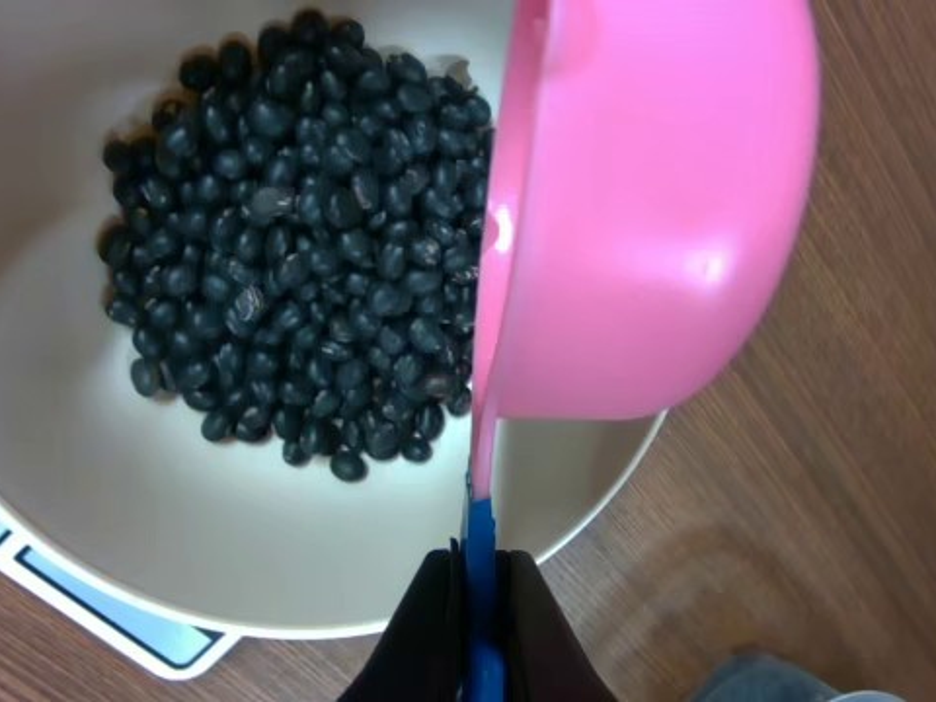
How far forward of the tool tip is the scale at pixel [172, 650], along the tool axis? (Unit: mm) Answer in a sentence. Projected onto the approach axis, the distance from the fingertips to the scale at pixel [172, 650] comes to 81 millimetres.
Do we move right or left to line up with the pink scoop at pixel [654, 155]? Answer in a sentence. With the gripper as reference, the pink scoop at pixel [654, 155] sits to the right.
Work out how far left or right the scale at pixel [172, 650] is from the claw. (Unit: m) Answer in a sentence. Taken left-right from the claw, the scale at pixel [172, 650] is located 0.107 metres to the left.
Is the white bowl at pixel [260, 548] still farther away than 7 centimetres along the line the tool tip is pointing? no
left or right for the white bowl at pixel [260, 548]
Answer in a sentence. To grasp the white bowl at pixel [260, 548], the jaws have to slide left.
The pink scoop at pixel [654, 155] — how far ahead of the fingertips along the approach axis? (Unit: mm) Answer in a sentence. Projected onto the approach axis, the distance from the fingertips to the pink scoop at pixel [654, 155] comes to 14 millimetres.
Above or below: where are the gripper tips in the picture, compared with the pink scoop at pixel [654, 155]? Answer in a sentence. The gripper tips appear below the pink scoop at pixel [654, 155] in the picture.
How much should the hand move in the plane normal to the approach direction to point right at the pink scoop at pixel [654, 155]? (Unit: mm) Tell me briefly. You'd move 23 millimetres to the right and 60 millimetres up.
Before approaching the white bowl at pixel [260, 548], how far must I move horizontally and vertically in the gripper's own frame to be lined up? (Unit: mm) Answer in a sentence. It's 55 millimetres to the left and 39 millimetres down in the gripper's frame.
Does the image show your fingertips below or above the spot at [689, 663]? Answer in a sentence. The fingertips appear above the spot at [689, 663] in the image.
